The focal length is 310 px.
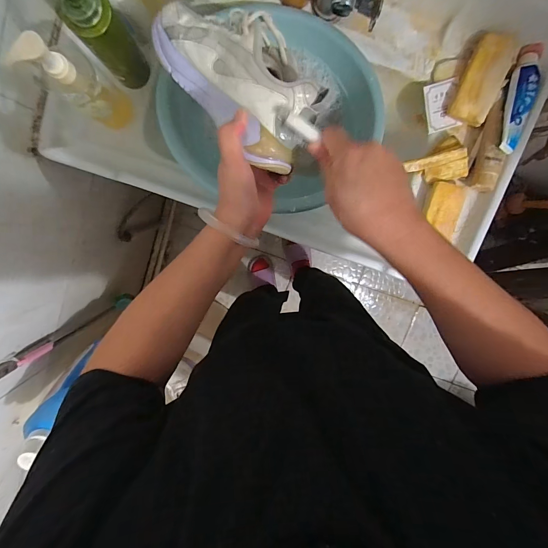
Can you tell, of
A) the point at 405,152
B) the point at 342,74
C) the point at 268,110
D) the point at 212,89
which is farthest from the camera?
the point at 405,152

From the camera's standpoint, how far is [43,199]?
0.60 meters

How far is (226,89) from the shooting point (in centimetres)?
32.4

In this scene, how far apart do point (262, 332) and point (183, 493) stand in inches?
14.10

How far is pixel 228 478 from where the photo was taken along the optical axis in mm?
595

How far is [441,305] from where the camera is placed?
1.024ft

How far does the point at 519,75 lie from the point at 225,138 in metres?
0.55

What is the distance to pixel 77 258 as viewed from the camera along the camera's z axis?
79.2 cm

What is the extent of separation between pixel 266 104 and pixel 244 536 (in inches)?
25.96

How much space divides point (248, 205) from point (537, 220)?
139.7 centimetres

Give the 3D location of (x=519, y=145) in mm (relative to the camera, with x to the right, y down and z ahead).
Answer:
(420, -221, 544)

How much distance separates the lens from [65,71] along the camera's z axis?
38.4cm

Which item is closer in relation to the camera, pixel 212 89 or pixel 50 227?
pixel 212 89

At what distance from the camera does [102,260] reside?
917 mm

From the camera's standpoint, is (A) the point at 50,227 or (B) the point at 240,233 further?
(A) the point at 50,227

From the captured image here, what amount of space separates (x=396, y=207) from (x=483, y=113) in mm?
410

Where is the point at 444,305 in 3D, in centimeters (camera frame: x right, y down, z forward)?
(16.6, 3.0, 31.0)

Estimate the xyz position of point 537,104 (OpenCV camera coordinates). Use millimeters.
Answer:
(443, -286, 535)

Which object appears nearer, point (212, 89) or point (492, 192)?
point (212, 89)

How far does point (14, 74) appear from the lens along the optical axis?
0.45 meters

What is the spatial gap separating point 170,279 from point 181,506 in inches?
18.47

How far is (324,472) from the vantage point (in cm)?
56.2

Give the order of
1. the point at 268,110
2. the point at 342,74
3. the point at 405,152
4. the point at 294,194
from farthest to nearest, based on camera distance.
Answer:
the point at 405,152 → the point at 342,74 → the point at 294,194 → the point at 268,110
